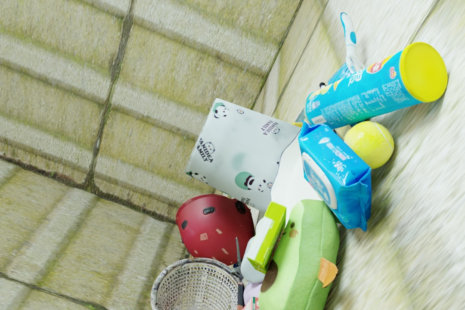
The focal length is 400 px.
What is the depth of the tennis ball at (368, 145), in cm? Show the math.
Edge pixels: (353, 126), (388, 160)
Actual span across the line of sight: about 6.6 cm
Span in pixels = sqrt((388 - 353)^2 + (160 - 126)^2) = 49 px
Depth = focal length * actual span / span in pixels = 400 * 6.6 / 49 = 53.9 cm
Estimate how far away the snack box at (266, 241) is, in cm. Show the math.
Edge pixels: (280, 204), (254, 268)
Actual span across the line of sight: about 10.4 cm
Span in pixels = sqrt((280 - 254)^2 + (268 - 204)^2) = 69 px
Depth = focal length * actual span / span in pixels = 400 * 10.4 / 69 = 60.3 cm
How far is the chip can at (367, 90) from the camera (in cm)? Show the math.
Edge pixels: (303, 109), (446, 68)
Actual span across the line of sight: about 20.5 cm
Span in pixels = sqrt((446 - 303)^2 + (109 - 68)^2) = 149 px
Depth = focal length * actual span / span in pixels = 400 * 20.5 / 149 = 55.0 cm
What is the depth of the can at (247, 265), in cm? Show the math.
Edge pixels: (249, 239), (262, 282)
Actual span across the line of sight: about 9.6 cm
Span in pixels = sqrt((262 - 249)^2 + (282 - 239)^2) = 45 px
Depth = focal length * actual span / span in pixels = 400 * 9.6 / 45 = 85.3 cm
